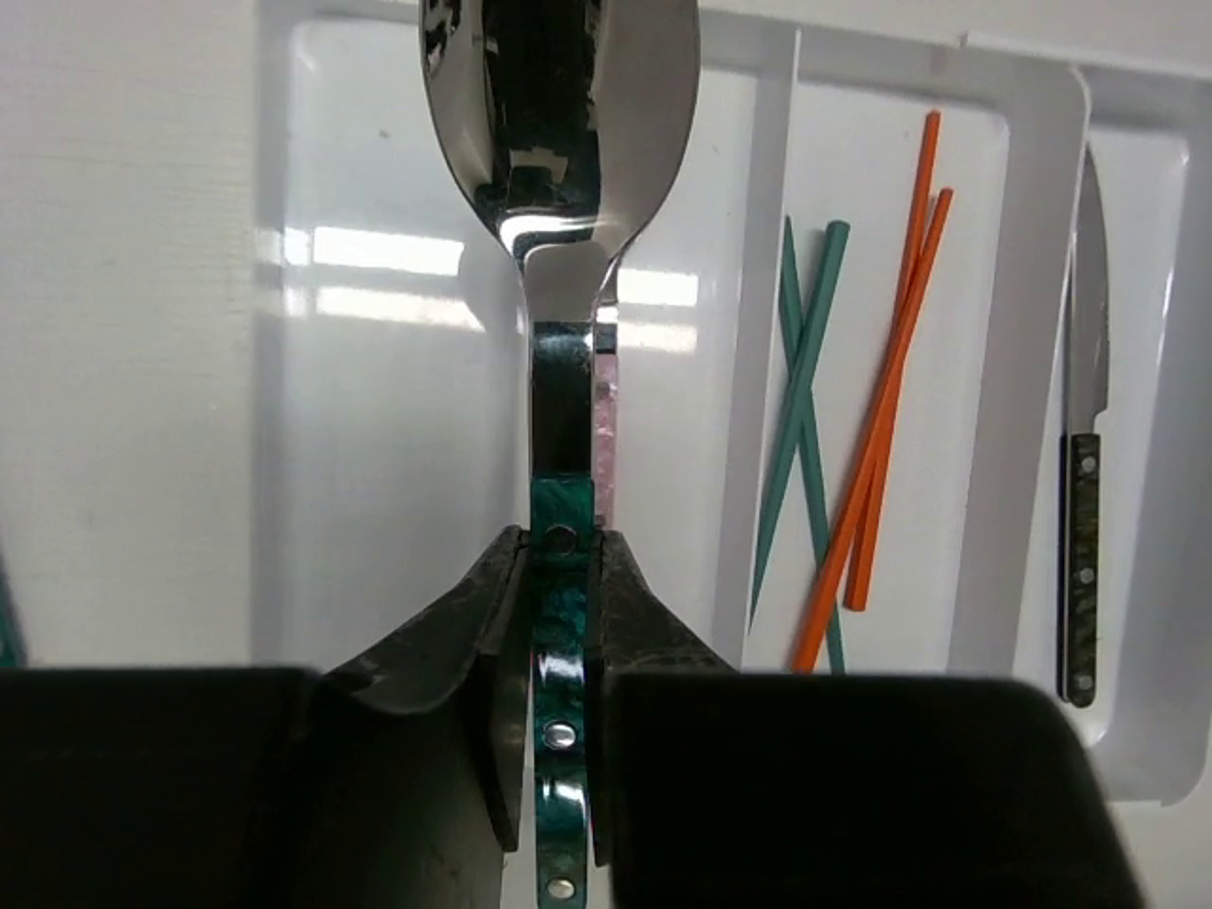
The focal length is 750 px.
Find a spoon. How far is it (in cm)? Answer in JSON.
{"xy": [552, 133], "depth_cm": 12.0}
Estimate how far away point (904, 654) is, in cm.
29.7
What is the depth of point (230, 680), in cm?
3.4
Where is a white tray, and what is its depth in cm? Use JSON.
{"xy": [362, 493], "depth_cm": 25.5}
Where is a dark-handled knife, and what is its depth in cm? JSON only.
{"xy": [1080, 550], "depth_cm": 29.9}
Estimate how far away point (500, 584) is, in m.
0.110
